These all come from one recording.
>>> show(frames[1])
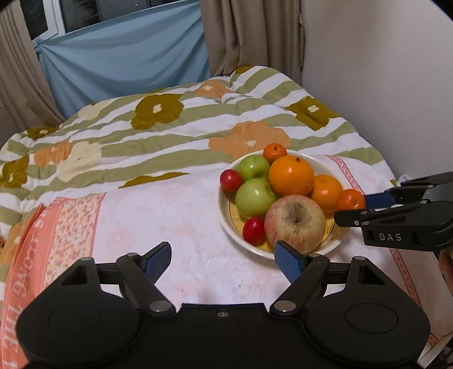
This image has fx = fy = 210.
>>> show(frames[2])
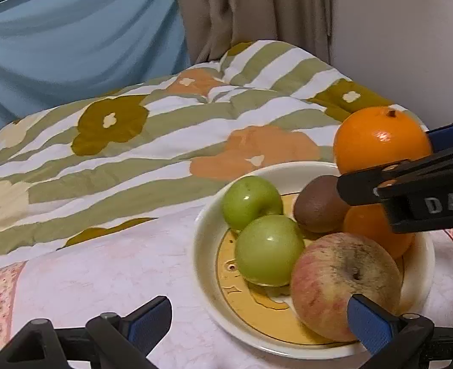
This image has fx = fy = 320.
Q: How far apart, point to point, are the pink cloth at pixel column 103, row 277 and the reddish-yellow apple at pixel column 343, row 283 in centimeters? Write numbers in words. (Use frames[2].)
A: Twenty-two centimetres
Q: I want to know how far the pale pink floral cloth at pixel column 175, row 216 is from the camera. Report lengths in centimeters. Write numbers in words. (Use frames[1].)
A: Thirty-one centimetres
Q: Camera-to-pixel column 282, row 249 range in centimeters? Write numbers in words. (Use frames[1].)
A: Thirteen centimetres
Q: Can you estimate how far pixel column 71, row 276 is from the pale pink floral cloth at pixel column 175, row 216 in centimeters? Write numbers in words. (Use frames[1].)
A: Twenty-four centimetres
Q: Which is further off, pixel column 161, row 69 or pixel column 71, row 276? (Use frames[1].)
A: Pixel column 161, row 69
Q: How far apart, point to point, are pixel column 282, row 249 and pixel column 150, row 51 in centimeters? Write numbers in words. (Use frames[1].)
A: One hundred forty-seven centimetres
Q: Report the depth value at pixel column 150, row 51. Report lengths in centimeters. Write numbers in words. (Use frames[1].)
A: One hundred nine centimetres
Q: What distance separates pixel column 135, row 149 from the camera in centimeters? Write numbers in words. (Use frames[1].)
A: Seventy-three centimetres
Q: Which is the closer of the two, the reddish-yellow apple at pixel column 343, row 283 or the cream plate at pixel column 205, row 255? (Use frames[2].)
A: The reddish-yellow apple
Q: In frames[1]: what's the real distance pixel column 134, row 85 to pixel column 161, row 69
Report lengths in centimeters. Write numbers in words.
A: Twenty-two centimetres
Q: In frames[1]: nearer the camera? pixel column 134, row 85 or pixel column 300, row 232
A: Pixel column 300, row 232
